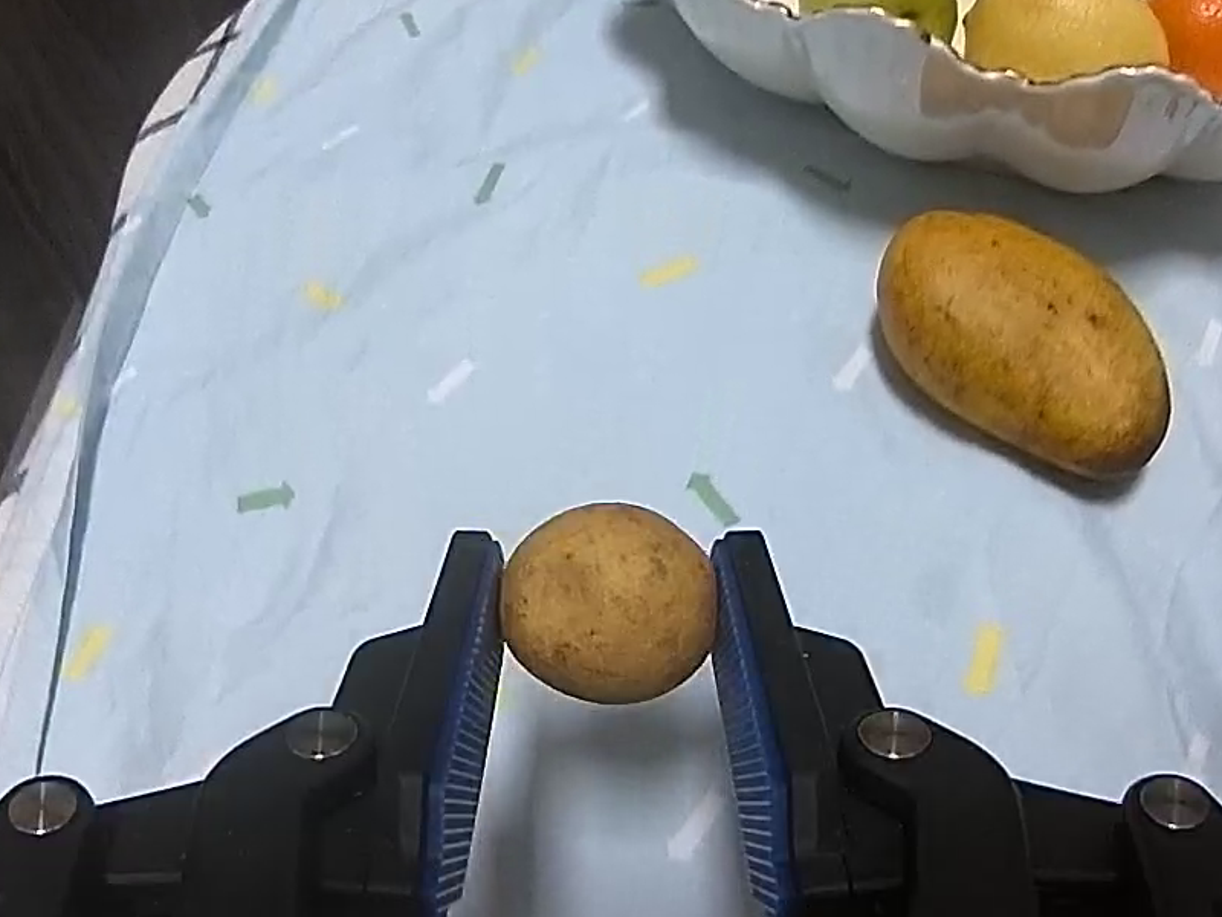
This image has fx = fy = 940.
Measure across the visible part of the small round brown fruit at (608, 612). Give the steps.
True span ≈ 2.5 cm
Edges: (608, 503), (608, 705)
Apparent span = 705 − 503 = 202 px
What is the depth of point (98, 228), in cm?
79.3
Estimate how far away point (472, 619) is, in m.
0.098
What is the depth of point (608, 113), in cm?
28.6
